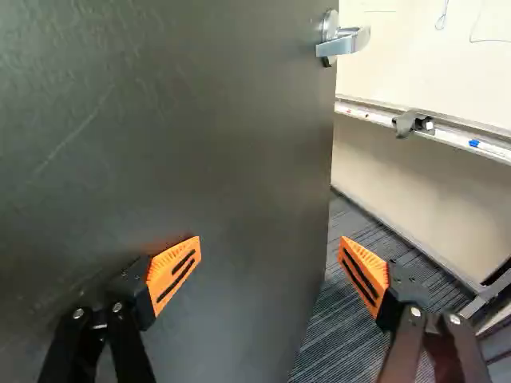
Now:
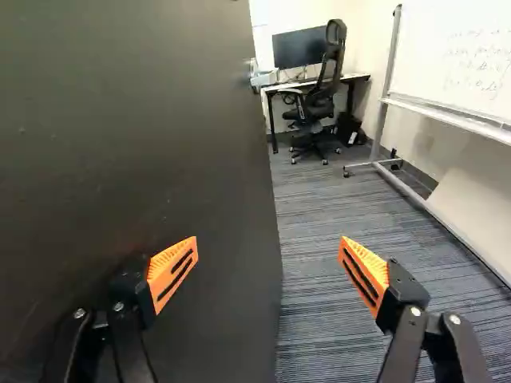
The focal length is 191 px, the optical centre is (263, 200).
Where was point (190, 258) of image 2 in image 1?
on the gripper
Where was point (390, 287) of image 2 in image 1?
on the gripper
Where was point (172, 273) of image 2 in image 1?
on the gripper
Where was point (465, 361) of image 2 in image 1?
on the gripper
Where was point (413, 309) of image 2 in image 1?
on the gripper
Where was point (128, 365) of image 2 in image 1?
on the gripper
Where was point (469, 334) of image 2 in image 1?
on the gripper
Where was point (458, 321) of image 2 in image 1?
on the gripper
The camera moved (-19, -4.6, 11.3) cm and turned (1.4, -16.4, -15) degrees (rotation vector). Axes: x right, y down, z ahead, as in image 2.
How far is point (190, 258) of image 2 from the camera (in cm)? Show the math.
In image 1: it moves with the camera, so can't triangulate
Depth by eye ≈ 18.0 cm
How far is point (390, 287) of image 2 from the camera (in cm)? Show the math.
In image 1: it moves with the camera, so can't triangulate
Depth by eye ≈ 11.7 cm
